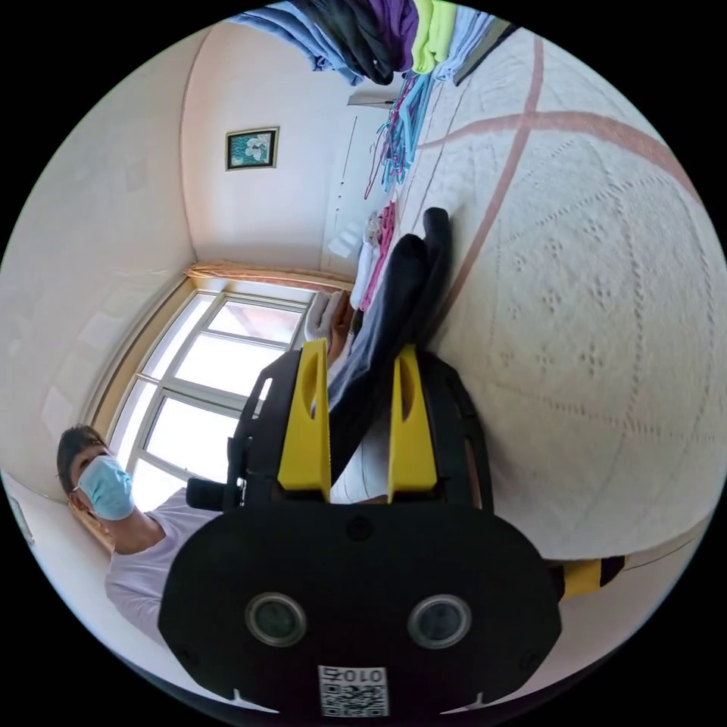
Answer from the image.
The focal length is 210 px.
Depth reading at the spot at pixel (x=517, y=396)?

approximately 2.6 in

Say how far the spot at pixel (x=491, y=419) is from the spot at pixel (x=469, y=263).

approximately 3.2 in

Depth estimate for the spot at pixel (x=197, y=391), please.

approximately 59.6 in

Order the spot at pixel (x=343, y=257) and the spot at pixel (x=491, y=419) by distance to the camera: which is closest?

the spot at pixel (x=491, y=419)

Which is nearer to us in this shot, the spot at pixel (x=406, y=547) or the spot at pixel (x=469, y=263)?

the spot at pixel (x=406, y=547)

